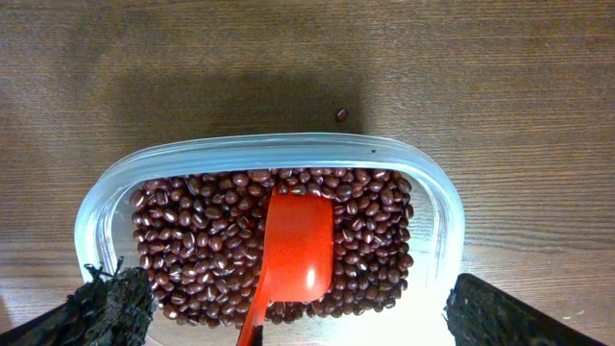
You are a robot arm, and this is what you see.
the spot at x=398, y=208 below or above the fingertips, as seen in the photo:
above
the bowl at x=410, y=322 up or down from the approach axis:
down
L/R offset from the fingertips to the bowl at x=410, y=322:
right by 83 mm
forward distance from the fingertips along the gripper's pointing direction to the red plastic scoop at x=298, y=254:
38 mm
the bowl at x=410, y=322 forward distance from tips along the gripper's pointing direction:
101 mm
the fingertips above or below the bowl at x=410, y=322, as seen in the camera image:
above
